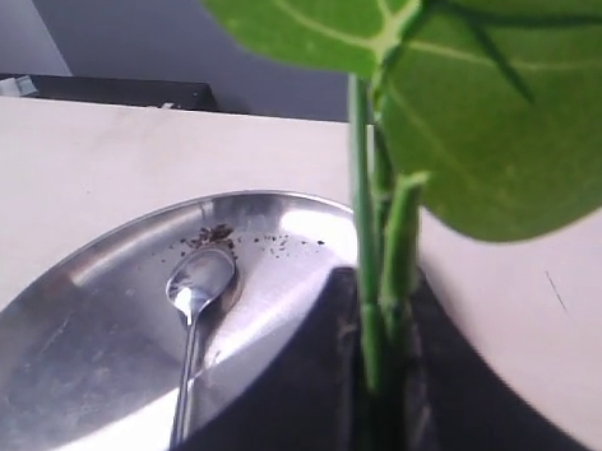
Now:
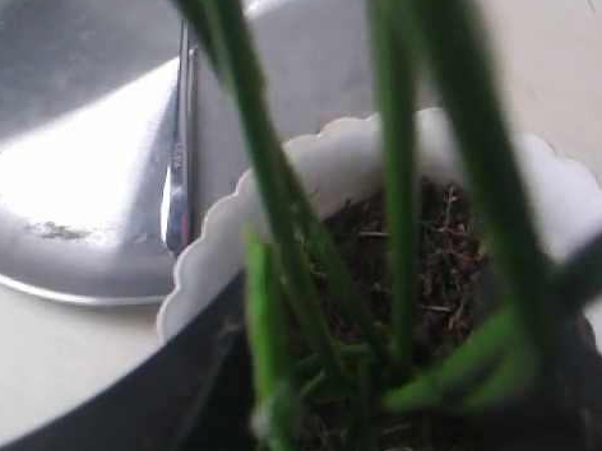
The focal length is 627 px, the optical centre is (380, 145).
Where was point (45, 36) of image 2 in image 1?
[64, 375]
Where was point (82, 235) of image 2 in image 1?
out of view
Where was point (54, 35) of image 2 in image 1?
[72, 373]
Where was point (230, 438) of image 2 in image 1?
on the gripper
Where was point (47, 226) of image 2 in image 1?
out of view
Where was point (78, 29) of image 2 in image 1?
[94, 367]
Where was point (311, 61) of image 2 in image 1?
hidden
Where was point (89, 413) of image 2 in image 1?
on the gripper
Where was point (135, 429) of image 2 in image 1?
on the gripper
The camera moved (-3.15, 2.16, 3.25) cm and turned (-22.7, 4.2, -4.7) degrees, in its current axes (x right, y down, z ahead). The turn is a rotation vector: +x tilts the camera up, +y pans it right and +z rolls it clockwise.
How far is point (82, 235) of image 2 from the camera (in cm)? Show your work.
Match in image 1: out of view, so can't triangulate
Estimated depth ≈ 23.3 cm
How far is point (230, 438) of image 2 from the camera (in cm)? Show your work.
Match in image 1: it moves with the camera, so can't triangulate
Estimated depth ≈ 8.6 cm
